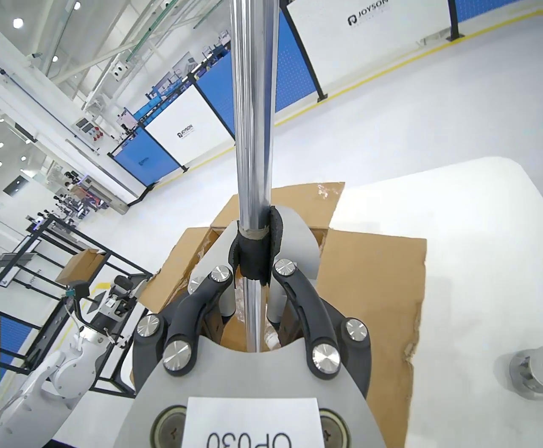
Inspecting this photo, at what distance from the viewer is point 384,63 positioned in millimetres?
2188

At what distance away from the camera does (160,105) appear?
319.8 cm

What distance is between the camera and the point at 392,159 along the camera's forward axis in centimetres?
142.7

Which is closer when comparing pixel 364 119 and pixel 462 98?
pixel 462 98

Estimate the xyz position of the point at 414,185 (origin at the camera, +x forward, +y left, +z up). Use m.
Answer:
(0.441, -0.347, 0.074)

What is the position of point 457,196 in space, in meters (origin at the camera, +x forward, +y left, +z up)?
(0.370, -0.387, 0.043)

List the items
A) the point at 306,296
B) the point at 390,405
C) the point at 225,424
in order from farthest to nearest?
1. the point at 390,405
2. the point at 306,296
3. the point at 225,424

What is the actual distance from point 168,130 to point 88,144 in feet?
5.344

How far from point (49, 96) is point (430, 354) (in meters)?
5.299

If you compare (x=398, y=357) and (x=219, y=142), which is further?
(x=219, y=142)

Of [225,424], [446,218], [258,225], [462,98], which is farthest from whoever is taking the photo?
[462,98]

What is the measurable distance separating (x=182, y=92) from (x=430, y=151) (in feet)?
10.456

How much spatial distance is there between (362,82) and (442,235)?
9.184ft

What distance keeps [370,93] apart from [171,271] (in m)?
2.602

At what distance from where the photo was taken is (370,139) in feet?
5.479

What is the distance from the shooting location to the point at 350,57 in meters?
2.219

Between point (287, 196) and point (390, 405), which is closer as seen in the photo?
point (390, 405)

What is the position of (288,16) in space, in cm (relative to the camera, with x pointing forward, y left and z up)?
(203.6, -29.7, 217.1)

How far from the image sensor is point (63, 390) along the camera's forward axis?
370 millimetres

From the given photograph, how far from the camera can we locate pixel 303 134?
2.376 meters

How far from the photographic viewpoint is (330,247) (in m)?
0.303

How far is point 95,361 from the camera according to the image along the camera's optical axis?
0.422 metres

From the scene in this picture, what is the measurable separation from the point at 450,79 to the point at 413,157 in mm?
985
